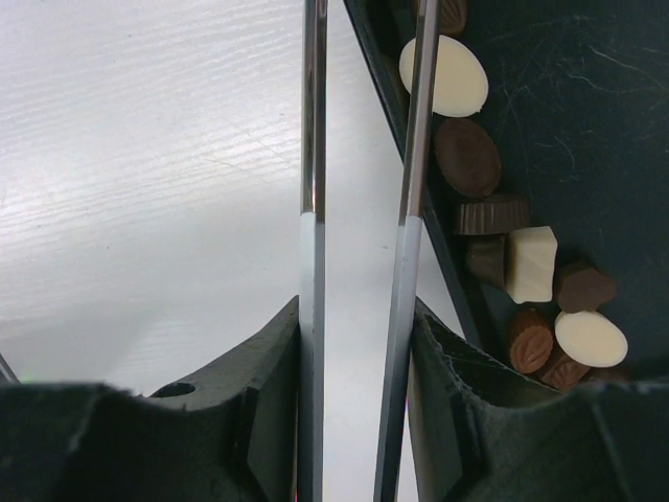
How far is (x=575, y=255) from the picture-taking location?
22.0 cm

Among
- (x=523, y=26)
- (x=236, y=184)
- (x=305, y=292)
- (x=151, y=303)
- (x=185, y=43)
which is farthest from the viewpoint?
(x=151, y=303)

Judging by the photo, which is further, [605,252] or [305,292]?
[605,252]

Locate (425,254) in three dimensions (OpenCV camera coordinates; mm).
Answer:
(48, 2, 231)

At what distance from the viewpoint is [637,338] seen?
23.6cm

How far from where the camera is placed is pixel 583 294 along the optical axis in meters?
0.21

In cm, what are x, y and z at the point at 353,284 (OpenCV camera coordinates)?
(1.1, 1.8, 24.4)

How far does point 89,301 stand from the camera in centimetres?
26.8

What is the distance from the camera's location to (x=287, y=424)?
0.320ft

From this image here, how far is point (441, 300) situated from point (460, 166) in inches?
3.12

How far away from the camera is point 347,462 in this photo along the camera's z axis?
300mm

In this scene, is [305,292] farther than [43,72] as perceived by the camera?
No

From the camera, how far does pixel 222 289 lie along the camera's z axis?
254 mm

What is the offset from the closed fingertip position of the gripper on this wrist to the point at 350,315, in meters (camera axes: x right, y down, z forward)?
(0.002, 0.018, 0.103)

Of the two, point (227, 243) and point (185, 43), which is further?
point (227, 243)

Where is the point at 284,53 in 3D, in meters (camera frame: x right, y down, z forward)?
(-0.021, -0.086, 0.199)

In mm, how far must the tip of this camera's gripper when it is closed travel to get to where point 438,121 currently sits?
91

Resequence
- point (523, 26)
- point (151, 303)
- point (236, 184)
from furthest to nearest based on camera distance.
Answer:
point (151, 303) > point (236, 184) > point (523, 26)

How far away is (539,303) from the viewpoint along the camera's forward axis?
22.8 cm

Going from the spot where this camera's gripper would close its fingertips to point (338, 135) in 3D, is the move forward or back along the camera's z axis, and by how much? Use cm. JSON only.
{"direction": "forward", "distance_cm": 6.2}

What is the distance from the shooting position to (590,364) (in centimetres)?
22.7

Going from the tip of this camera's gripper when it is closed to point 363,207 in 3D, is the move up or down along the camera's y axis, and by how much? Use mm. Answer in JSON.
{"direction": "up", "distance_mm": 39}

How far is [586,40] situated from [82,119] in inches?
9.09

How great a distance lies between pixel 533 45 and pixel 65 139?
0.22 m

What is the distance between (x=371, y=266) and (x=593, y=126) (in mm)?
123

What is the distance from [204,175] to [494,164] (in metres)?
0.14

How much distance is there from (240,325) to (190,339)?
1.33 inches
